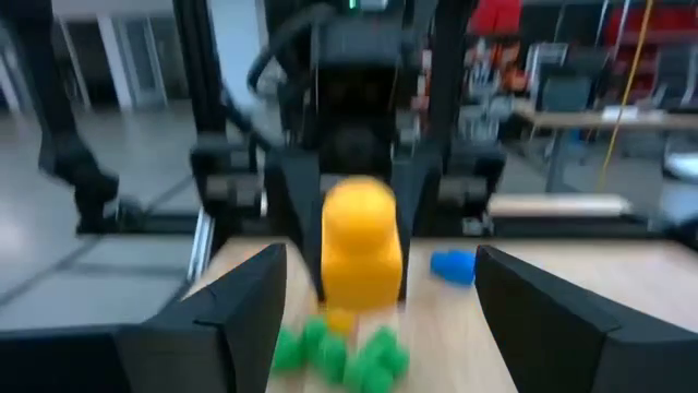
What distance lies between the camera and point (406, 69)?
187mm

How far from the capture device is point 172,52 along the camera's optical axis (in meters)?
4.78

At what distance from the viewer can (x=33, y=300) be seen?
1.73 metres

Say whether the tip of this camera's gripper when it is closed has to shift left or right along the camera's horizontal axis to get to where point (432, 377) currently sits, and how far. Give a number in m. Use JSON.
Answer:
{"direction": "right", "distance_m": 0.068}

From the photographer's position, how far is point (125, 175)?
3.19m

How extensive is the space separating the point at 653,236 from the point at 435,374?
46.0 cm

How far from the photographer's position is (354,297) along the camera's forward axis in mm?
136

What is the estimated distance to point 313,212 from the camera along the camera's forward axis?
0.572 ft

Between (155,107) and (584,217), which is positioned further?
(155,107)

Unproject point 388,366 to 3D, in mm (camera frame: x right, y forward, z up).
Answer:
(36, 325, -155)

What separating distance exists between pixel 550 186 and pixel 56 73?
8.862 ft

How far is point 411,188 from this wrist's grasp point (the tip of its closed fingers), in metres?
0.08

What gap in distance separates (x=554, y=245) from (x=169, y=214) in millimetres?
665

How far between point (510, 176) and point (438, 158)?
3.37m

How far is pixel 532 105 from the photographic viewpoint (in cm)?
217.2

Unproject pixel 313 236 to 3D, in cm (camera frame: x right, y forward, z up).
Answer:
(-1.7, 16.4, -1.8)

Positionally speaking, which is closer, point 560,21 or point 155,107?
point 560,21

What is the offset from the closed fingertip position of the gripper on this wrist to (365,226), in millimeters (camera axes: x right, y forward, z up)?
(-5, 15, 9)

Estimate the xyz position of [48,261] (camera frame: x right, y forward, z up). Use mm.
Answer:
(-1800, 2072, -374)

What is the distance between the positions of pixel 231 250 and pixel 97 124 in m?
5.67

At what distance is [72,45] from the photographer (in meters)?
4.53

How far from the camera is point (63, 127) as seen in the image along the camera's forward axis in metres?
0.55

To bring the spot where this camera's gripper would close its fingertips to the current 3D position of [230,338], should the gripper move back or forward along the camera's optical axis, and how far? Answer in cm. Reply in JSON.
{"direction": "back", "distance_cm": 4.4}

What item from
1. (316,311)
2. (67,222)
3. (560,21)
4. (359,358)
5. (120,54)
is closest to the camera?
(359,358)

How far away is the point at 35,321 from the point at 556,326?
218.9 centimetres

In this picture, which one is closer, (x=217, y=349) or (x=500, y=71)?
(x=217, y=349)

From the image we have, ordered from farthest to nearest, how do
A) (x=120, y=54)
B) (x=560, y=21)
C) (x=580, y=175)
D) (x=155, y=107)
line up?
(x=155, y=107)
(x=120, y=54)
(x=560, y=21)
(x=580, y=175)
